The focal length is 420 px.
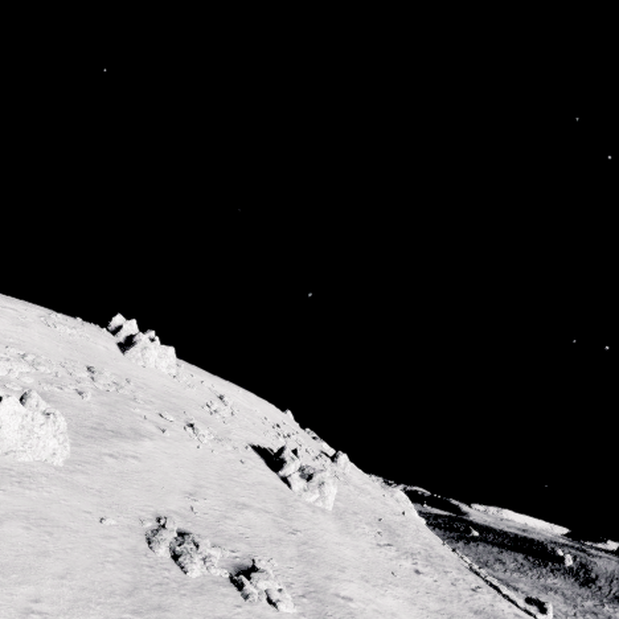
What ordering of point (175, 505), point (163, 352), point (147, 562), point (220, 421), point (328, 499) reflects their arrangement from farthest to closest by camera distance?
point (163, 352), point (220, 421), point (328, 499), point (175, 505), point (147, 562)

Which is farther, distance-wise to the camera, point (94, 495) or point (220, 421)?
point (220, 421)

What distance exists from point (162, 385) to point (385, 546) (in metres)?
24.8

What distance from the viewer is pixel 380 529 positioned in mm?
37002

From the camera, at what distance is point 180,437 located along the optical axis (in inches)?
1187

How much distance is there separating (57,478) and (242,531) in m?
9.93

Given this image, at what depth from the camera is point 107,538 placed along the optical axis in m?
14.5

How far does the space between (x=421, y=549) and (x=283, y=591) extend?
25750mm

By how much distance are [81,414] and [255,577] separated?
49.0 feet

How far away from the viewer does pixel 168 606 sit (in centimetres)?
1275

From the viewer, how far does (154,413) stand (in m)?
31.7

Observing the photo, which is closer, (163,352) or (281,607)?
(281,607)

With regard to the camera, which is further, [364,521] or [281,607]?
[364,521]

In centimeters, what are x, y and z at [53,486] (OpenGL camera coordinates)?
(-1063, -738, -1584)

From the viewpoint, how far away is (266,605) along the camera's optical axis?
15.9 m

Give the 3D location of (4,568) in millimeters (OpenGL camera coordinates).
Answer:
(-8778, -7477, -10615)

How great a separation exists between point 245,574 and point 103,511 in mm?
6734

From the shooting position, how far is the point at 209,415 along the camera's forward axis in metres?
40.0

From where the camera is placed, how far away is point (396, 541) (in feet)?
119

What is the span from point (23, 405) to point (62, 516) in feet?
20.4

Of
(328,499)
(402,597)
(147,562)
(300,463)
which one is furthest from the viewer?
(300,463)

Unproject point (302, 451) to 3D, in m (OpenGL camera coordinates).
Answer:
(-1.13, -18.49, -52.55)

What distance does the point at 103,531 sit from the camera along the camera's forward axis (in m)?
14.9
